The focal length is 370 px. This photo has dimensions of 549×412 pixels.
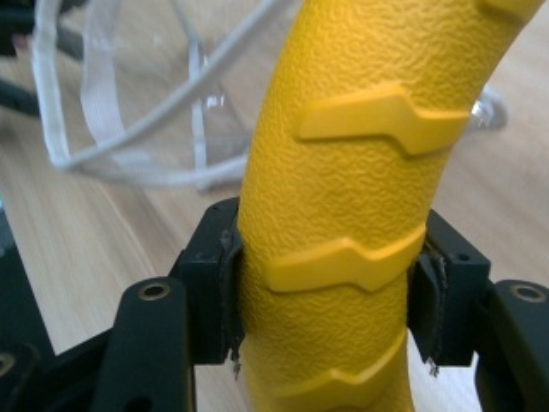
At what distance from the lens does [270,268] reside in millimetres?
71

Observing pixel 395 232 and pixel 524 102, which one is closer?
pixel 395 232

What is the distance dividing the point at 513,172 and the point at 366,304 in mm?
246

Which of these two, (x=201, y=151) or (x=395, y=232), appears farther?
(x=201, y=151)

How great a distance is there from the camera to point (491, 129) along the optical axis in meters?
0.280

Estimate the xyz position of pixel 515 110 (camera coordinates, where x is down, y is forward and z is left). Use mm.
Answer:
(-75, 284, -189)

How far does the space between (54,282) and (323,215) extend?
0.305m

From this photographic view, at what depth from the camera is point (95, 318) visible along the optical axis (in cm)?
27.8

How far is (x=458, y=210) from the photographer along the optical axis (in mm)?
255

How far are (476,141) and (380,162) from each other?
0.850 ft

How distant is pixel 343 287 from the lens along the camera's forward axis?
71 mm

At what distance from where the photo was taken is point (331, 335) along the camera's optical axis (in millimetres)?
73

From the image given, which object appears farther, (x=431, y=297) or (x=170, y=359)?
(x=431, y=297)

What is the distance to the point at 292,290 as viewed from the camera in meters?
0.071

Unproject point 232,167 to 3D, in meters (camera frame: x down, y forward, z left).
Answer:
(-0.032, 0.312, 0.035)

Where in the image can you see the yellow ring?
[343, 198]

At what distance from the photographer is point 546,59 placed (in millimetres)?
301

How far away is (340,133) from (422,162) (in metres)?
0.016
